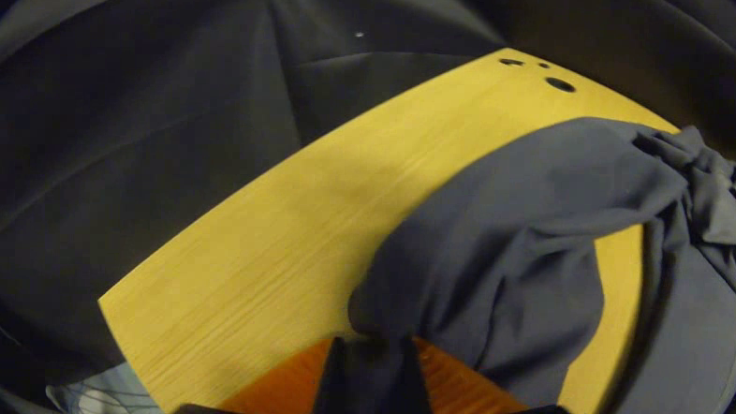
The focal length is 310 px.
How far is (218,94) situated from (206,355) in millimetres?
498

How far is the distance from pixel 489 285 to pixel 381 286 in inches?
2.24

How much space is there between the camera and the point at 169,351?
0.409 feet

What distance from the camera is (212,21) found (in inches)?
14.40

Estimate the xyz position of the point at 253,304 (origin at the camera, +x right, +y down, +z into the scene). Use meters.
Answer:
(-0.064, 0.061, 0.149)

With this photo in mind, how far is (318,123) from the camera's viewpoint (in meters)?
0.611

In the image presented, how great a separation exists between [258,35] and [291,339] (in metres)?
0.550

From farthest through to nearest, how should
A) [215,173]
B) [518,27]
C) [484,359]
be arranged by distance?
[215,173] > [518,27] > [484,359]

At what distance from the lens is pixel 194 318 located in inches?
5.56

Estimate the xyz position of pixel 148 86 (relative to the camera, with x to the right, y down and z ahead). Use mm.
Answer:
(-367, -234, 364)

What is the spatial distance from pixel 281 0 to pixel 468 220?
0.545 meters

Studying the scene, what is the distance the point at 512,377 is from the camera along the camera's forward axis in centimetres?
11.0

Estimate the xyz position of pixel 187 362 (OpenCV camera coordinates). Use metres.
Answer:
(-0.100, 0.095, 0.121)

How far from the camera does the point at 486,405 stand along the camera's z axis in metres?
0.066

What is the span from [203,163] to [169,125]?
0.114 meters

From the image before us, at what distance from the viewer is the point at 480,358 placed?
12.1 cm

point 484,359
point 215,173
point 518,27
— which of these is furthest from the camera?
point 215,173

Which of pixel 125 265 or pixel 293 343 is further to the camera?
pixel 125 265

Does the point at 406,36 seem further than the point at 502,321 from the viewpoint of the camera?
Yes

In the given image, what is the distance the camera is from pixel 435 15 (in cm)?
43.5

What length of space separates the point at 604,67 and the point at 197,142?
750mm

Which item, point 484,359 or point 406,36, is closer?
point 484,359

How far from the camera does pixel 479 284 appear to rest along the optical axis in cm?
14.4
